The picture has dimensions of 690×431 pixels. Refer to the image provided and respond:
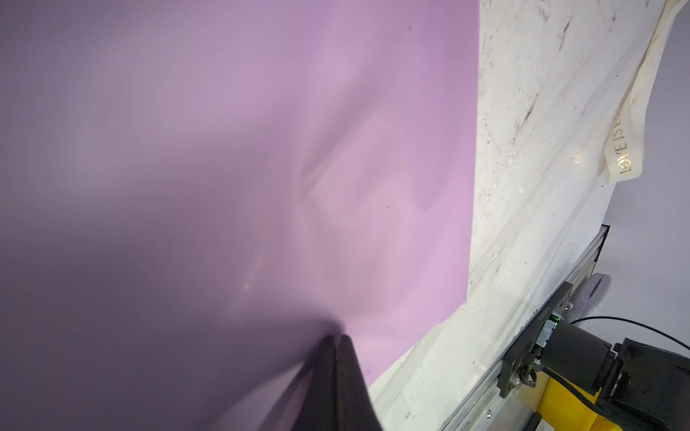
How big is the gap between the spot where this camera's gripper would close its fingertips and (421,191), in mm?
67

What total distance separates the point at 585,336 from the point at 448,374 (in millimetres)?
254

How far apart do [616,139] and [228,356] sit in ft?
1.34

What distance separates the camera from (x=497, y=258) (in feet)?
0.58

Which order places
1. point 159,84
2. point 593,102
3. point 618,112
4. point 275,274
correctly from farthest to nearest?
point 618,112, point 593,102, point 275,274, point 159,84

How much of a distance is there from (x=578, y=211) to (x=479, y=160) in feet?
0.91

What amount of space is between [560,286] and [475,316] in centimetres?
28.7

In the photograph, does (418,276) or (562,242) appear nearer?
(418,276)

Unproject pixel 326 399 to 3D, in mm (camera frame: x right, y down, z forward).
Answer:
(-3, 47, 64)

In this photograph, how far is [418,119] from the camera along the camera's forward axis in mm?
83

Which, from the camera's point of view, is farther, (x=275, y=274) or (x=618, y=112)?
(x=618, y=112)

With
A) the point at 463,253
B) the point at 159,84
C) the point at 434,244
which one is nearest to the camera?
the point at 159,84

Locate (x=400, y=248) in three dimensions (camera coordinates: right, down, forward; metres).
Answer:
(0.025, 0.014, 0.101)

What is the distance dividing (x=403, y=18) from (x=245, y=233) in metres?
0.07

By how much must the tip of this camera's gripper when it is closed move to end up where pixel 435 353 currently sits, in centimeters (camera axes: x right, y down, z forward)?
(6.3, 3.5, 6.4)

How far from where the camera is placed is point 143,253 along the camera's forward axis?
0.175 feet

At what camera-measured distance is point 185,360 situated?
2.58 inches

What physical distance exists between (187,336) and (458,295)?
0.488 feet

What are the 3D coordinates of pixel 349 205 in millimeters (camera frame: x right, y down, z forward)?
(3, -2, 78)

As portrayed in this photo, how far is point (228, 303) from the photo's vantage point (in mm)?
68

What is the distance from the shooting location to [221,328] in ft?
0.23

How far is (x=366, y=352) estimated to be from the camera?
11.2 cm

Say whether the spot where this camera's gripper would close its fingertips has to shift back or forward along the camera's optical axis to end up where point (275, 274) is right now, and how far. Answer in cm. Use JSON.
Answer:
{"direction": "back", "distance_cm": 2.1}

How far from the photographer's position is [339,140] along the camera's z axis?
67mm

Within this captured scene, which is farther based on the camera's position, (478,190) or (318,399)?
(478,190)

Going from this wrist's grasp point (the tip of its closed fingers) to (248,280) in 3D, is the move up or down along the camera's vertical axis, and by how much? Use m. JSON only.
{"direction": "up", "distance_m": 0.033}

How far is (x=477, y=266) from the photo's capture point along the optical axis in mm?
159
